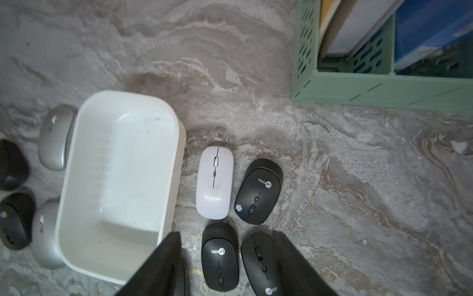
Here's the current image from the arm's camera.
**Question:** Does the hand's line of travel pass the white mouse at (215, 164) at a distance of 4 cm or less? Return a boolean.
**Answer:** False

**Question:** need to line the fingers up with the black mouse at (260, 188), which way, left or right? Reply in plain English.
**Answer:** Right, judging by the image.

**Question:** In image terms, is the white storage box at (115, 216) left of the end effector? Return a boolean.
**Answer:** True

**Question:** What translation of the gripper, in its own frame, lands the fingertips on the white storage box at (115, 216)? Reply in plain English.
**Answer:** Go 20.3 cm to the left, 15.3 cm down and 15.1 cm forward.

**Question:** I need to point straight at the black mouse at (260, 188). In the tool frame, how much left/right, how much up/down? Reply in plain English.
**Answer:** The sideways and vertical offset from the gripper's axis to the black mouse at (260, 188) is 4.8 cm to the right and 7.7 cm down.

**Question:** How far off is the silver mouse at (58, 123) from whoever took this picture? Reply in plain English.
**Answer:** The depth is 31.5 cm.

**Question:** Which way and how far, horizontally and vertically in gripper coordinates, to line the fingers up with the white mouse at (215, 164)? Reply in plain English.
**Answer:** The alignment correction needed for the white mouse at (215, 164) in gripper coordinates is 2.0 cm to the left and 5.6 cm down.

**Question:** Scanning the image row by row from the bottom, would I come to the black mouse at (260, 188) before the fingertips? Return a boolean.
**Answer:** False.

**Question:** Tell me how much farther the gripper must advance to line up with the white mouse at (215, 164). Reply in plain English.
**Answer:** Looks like 16.2 cm.

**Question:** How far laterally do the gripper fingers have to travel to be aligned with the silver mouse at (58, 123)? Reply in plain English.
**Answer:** Looks like 32.4 cm to the left.

